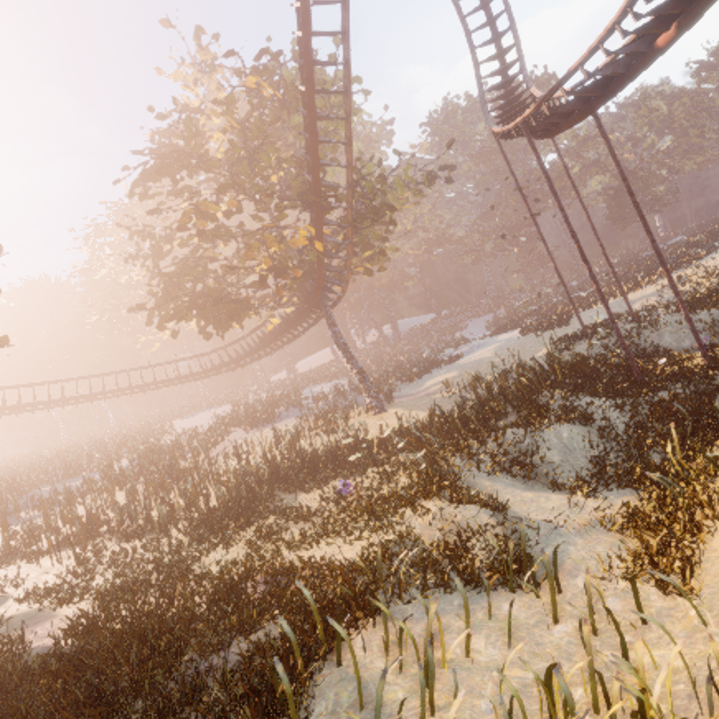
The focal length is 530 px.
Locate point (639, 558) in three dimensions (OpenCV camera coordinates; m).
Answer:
(4.76, 3.39, 9.23)

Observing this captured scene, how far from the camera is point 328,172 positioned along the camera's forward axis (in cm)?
2931

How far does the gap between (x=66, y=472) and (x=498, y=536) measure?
30.8 meters

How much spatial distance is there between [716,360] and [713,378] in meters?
0.81

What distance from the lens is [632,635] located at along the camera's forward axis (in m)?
7.69

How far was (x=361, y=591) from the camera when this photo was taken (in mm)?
9239

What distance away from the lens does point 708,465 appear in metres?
10.7

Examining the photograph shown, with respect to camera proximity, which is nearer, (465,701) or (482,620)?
(465,701)

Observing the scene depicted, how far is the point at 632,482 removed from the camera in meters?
12.6

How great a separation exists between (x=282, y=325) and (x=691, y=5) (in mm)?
25869

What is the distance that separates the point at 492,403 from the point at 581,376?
3.10 metres

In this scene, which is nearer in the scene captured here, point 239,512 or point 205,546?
point 205,546

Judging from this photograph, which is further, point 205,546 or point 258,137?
point 258,137

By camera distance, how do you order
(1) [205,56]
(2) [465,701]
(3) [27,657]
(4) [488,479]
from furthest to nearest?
(1) [205,56] → (4) [488,479] → (3) [27,657] → (2) [465,701]

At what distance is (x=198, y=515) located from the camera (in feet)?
57.5

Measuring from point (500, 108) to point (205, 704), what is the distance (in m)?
26.0

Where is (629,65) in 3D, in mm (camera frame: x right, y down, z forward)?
(6930, -7605, 13756)

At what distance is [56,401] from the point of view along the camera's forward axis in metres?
36.1

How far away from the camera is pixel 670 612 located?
7.89 m

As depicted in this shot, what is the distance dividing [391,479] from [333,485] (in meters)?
2.28

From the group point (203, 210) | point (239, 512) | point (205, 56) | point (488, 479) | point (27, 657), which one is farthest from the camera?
point (205, 56)

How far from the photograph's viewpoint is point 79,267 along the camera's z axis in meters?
55.6

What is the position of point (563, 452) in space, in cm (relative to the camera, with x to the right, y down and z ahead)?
(528, 242, 1397)
